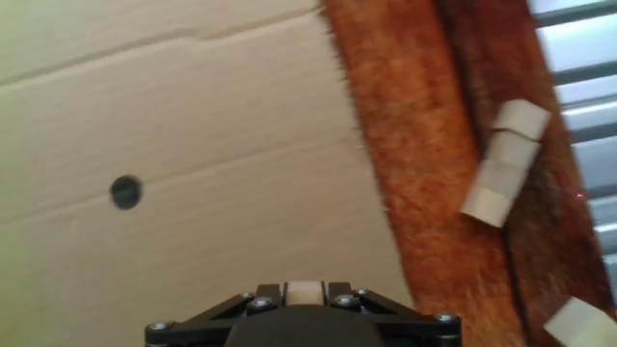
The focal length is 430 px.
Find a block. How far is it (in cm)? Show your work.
Position in the image: (523, 119)
Opposite edges: (516, 132), (529, 102)
Size in the image = √((529 − 516)² + (132 − 102)²) = 33 px
Physical size ≈ 2.0 cm
Distance from the camera = focal length × physical size ÷ size in the image = 430 × 2.0 ÷ 33 = 26.1 cm
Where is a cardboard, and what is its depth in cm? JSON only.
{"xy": [213, 116], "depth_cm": 28.1}
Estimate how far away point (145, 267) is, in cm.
28.2
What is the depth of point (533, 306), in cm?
29.0
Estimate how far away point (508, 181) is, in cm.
27.1
